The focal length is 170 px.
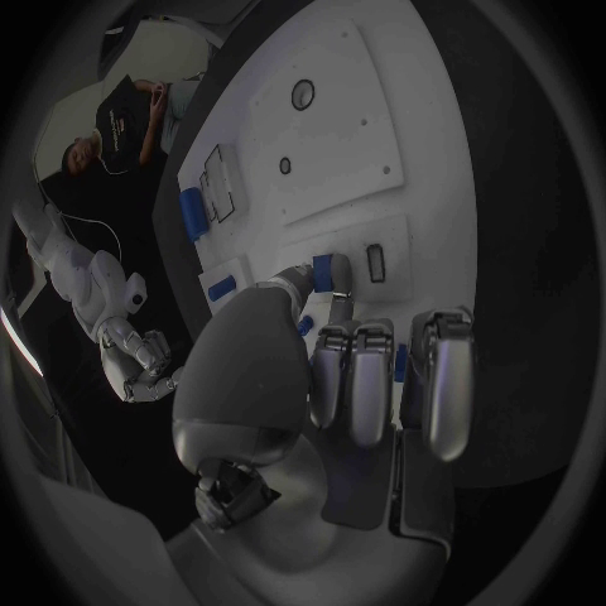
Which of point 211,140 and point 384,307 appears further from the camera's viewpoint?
point 211,140

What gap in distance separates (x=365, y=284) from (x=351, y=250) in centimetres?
2.5

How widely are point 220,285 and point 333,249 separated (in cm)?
14.9

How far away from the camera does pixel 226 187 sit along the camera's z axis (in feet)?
0.527

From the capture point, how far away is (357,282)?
0.446 ft

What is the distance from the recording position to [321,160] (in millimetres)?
113

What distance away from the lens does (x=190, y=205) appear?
201 mm

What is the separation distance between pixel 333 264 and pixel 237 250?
14.5cm

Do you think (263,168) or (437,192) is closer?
(437,192)

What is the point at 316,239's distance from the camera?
0.463 ft

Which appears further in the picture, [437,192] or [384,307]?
[384,307]

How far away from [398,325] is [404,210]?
3.04 inches

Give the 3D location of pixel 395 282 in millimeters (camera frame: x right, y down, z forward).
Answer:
(68, -13, 119)

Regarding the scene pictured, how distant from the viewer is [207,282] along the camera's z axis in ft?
0.892

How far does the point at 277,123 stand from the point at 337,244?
10.3 centimetres

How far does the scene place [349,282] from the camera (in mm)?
130

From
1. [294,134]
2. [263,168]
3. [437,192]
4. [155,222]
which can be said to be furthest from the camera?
[155,222]

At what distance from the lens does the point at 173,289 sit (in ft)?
1.636

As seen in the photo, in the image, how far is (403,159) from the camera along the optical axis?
3.57 inches

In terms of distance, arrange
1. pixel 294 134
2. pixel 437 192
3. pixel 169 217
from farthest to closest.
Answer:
pixel 169 217 → pixel 294 134 → pixel 437 192

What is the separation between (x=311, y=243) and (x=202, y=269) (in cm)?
26.9

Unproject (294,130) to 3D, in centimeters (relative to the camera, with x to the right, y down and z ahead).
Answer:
(-0.9, -11.3, 11.3)

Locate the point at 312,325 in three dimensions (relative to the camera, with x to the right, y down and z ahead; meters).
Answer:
(0.008, 0.019, 0.192)
